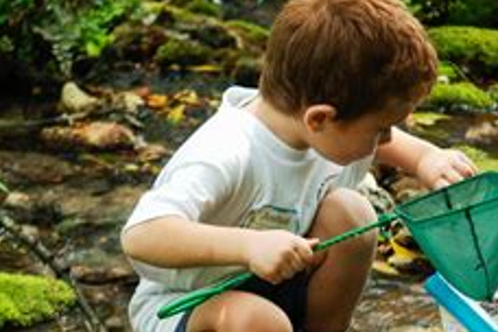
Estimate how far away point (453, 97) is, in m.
6.320
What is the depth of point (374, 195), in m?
4.941
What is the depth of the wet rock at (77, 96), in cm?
647.3
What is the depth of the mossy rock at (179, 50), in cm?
700.8
